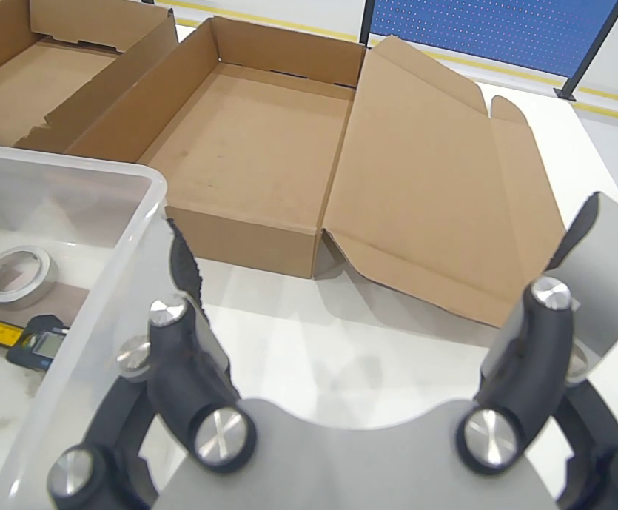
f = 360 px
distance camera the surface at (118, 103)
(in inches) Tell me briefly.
Looking through the camera, the surface at (118, 103) is about 13.1 inches away.
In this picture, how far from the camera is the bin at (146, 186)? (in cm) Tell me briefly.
Looking through the camera, the bin at (146, 186) is about 25.0 centimeters away.
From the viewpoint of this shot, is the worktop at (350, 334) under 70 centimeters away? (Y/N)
Y
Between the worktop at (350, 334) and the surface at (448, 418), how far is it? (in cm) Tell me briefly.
The estimated distance from the worktop at (350, 334) to the surface at (448, 418) is 23.3 centimeters.
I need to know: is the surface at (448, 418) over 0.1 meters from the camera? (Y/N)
N
